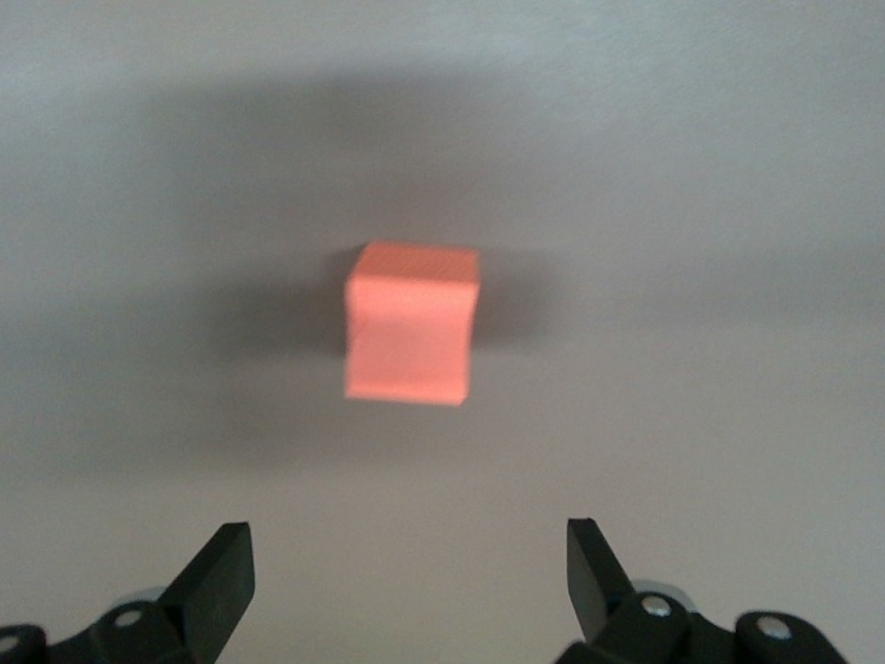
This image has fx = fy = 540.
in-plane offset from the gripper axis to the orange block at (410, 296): Left: 0.6 cm, then up: 6.6 cm.
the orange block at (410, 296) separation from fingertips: 12.3 cm.
